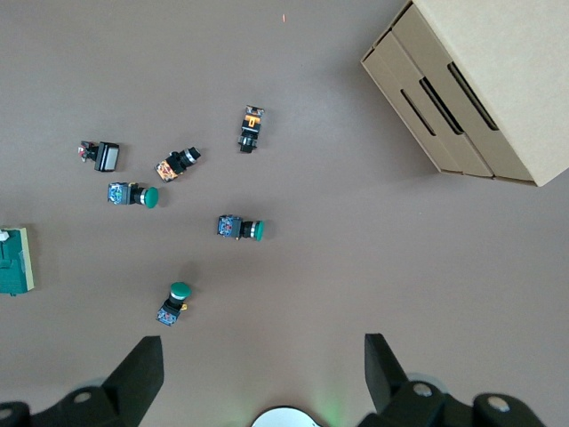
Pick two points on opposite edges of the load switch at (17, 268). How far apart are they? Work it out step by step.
Real size: about 12.0 cm
Endpoints: (17, 229), (17, 294)
Size in the image = 294 - 229 = 65 px
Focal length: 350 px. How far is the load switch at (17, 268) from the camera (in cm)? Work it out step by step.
Distance = focal length * real size / size in the image = 350 * 12.0 / 65 = 64.6 cm
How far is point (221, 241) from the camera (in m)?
0.642
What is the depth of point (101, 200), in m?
0.627
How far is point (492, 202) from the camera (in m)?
0.628
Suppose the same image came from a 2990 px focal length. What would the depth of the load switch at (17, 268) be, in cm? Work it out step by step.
Distance = focal length * real size / size in the image = 2990 * 12.0 / 65 = 552.0 cm
